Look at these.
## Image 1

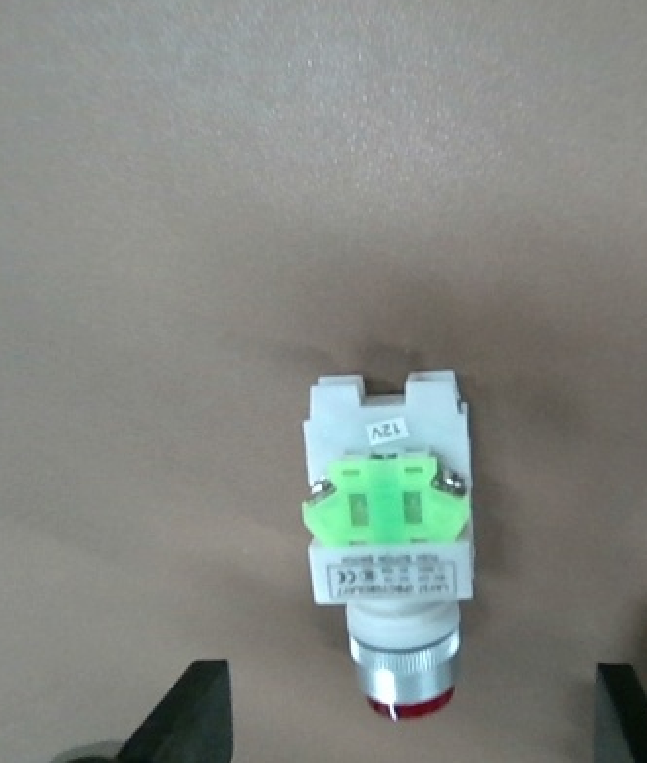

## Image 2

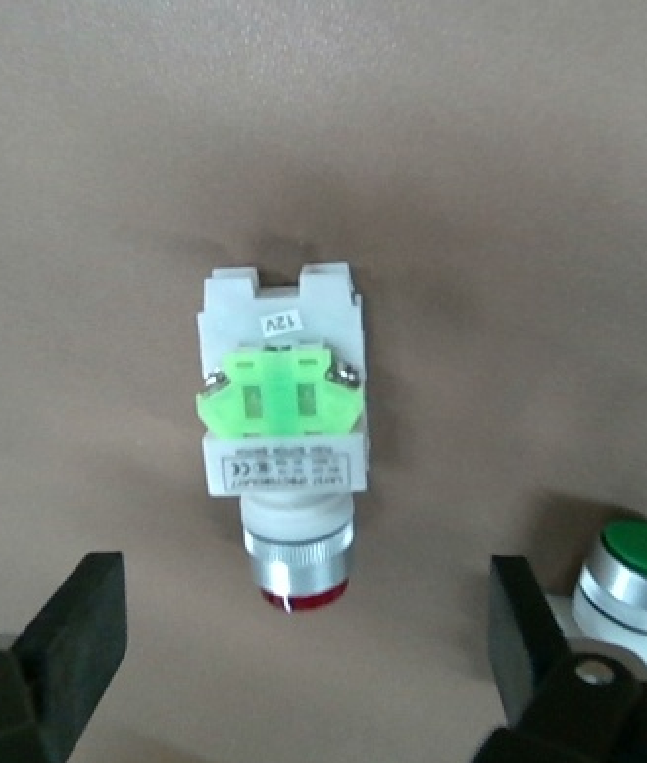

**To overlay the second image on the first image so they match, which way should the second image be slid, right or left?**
right

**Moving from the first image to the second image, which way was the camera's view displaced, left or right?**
right

